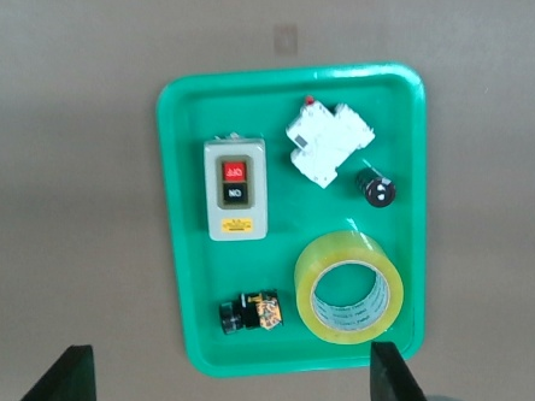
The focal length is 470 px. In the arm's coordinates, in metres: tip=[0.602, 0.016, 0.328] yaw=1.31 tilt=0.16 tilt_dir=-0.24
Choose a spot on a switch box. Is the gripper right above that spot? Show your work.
Switch box: at (234, 161)
Where the gripper would land: (251, 167)
Gap right in the picture ≈ -0.016 m
Gap up in the picture ≈ 0.006 m
Picture right, in the arm's axes = (cos(yaw), sin(yaw)) = (cos(1.31), sin(1.31)) = (0.258, 0.966)
Picture up, in the arm's axes = (-sin(yaw), cos(yaw)) = (-0.966, 0.258)
Move = gap right × picture right + gap up × picture up = -0.016 × (0.258, 0.966) + 0.006 × (-0.966, 0.258) = (-0.010, -0.014) m
Target = tip + move = (0.602, 0.016) + (-0.010, -0.014) = (0.592, 0.002) m
Distance to move = √((-0.010)² + (-0.014)²) = 0.017 m
Lined up (within 0.02 m)? 0.017 < 0.02, so yes
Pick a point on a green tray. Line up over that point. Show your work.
Green tray: at (203, 107)
Where the gripper would land: (251, 167)
Gap right in the picture ≈ -0.049 m
Gap up in the picture ≈ 0.053 m
Picture right, in the arm's axes = (cos(yaw), sin(yaw)) = (cos(1.31), sin(1.31)) = (0.258, 0.966)
Picture up, in the arm's axes = (-sin(yaw), cos(yaw)) = (-0.966, 0.258)
Move = gap right × picture right + gap up × picture up = -0.049 × (0.258, 0.966) + 0.053 × (-0.966, 0.258) = (-0.064, -0.034) m
Target = tip + move = (0.602, 0.016) + (-0.064, -0.034) = (0.538, -0.018) m
Distance to move = √((-0.064)² + (-0.034)²) = 0.072 m
Already lined up (within 0.02 m)? 0.072 ≥ 0.02, so no
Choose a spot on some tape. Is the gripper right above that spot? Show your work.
Tape: at (358, 322)
Where the gripper would land: (251, 167)
Gap right in the picture ≈ 0.111 m
Gap up in the picture ≈ -0.175 m
Picture right, in the arm's axes = (cos(yaw), sin(yaw)) = (cos(1.31), sin(1.31)) = (0.258, 0.966)
Picture up, in the arm's axes = (-sin(yaw), cos(yaw)) = (-0.966, 0.258)
Move = gap right × picture right + gap up × picture up = 0.111 × (0.258, 0.966) + (-0.175) × (-0.966, 0.258) = (0.198, 0.062) m
Target = tip + move = (0.602, 0.016) + (0.198, 0.062) = (0.800, 0.078) m
Distance to move = √(0.198² + 0.062²) = 0.207 m
Lined up (within 0.02 m)? 0.207 ≥ 0.02, so no
